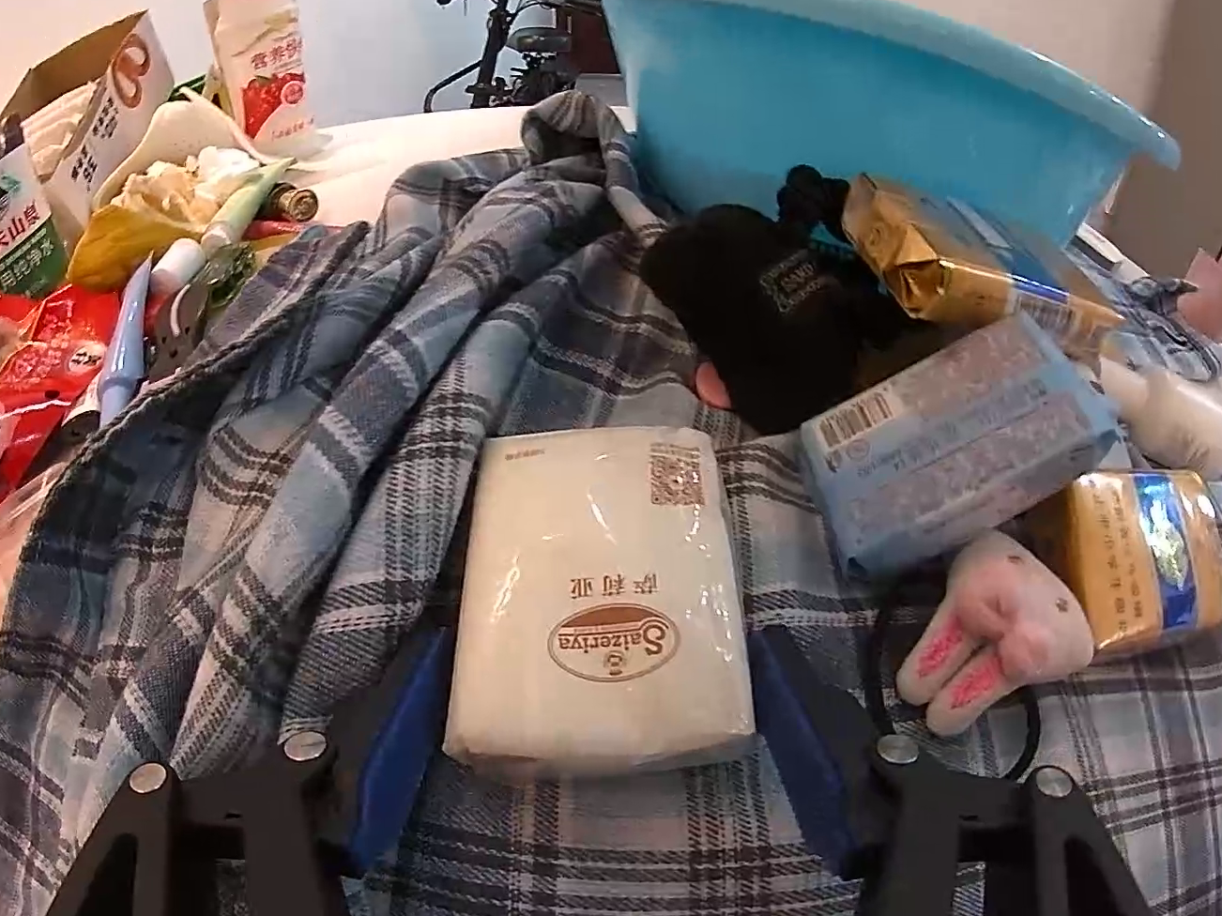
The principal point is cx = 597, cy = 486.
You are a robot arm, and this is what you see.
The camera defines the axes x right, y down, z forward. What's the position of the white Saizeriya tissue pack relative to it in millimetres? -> 1, 21, 106
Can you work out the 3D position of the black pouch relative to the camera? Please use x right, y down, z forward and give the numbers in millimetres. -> 47, -47, 146
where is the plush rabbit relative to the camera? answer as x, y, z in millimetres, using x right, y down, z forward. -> 85, 33, 98
